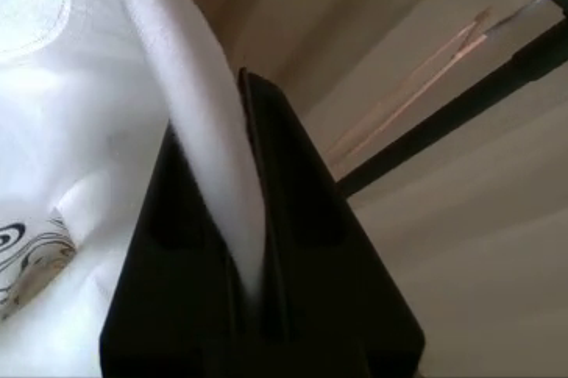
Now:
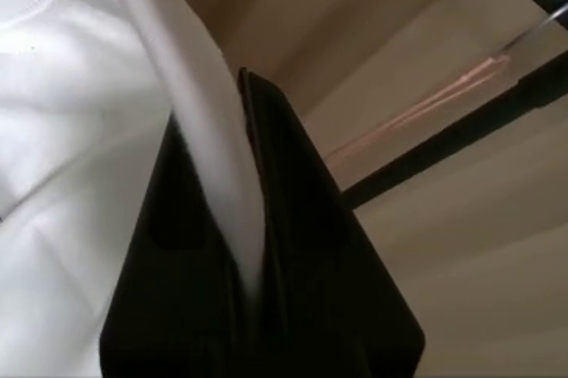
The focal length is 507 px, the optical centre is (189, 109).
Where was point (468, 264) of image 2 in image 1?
[495, 242]
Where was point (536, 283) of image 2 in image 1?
[565, 258]
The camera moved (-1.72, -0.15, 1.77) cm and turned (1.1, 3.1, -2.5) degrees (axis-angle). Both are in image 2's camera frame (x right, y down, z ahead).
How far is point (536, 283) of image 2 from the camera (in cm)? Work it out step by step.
Same point in image 1: (565, 258)
Lens distortion: too large to triangulate
Depth by eye ≈ 95.2 cm
